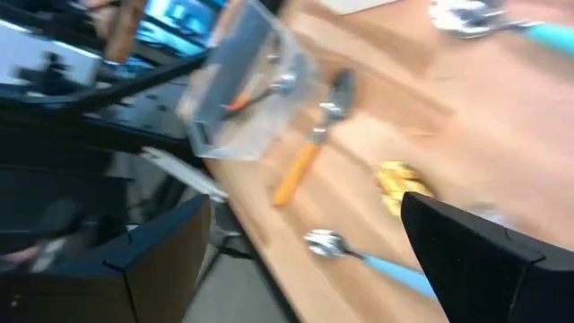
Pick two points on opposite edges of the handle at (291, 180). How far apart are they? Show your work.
True size ≈ 9.7 cm
Edge pixels: (276, 205), (314, 144)
Size in the image = √((314 - 276)² + (205 - 144)²) = 72 px
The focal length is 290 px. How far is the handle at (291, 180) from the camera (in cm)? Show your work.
Distance from the camera = focal length · true size / size in the image = 290 · 9.7 / 72 = 39.1 cm
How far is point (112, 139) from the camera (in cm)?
44.5
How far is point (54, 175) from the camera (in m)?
2.744
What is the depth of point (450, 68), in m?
0.268
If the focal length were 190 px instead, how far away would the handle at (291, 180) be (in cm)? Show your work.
Distance from the camera = focal length · true size / size in the image = 190 · 9.7 / 72 = 25.6 cm
